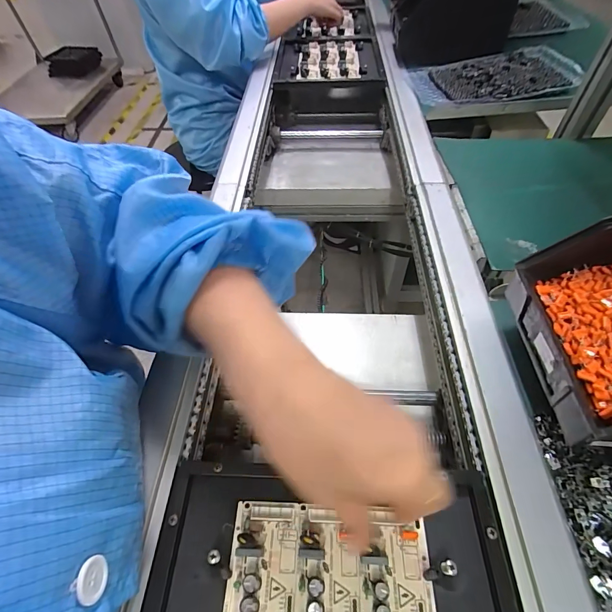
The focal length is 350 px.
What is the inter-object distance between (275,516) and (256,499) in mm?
21

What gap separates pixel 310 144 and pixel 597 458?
70.2 centimetres

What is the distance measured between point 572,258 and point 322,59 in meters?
0.707

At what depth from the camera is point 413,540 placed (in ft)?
0.809

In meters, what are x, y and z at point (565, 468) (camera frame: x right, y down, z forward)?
(0.196, 0.122, 0.264)

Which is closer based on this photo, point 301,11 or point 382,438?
point 382,438

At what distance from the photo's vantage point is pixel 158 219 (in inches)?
9.58

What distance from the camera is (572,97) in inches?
21.35

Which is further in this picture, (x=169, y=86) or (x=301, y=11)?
(x=169, y=86)

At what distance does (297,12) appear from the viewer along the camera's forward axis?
2.608ft

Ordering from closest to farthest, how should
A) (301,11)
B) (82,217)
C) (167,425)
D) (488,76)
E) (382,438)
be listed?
1. (382,438)
2. (82,217)
3. (167,425)
4. (488,76)
5. (301,11)

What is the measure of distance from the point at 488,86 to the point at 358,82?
23.6 centimetres

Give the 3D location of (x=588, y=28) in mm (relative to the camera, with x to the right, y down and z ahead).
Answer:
(535, -527, 665)

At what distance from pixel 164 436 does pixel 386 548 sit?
186 millimetres

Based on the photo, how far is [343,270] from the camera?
4.389ft

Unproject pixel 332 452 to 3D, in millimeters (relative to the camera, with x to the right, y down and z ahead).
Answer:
(13, 74, 177)

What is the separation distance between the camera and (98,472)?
7.67 inches

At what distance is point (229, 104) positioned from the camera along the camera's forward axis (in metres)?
0.896

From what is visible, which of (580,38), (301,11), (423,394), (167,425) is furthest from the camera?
(301,11)

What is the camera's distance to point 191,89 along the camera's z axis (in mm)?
873

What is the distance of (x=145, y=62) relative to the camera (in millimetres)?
2218

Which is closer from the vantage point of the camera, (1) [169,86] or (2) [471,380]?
(2) [471,380]

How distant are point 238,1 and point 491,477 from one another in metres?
0.866
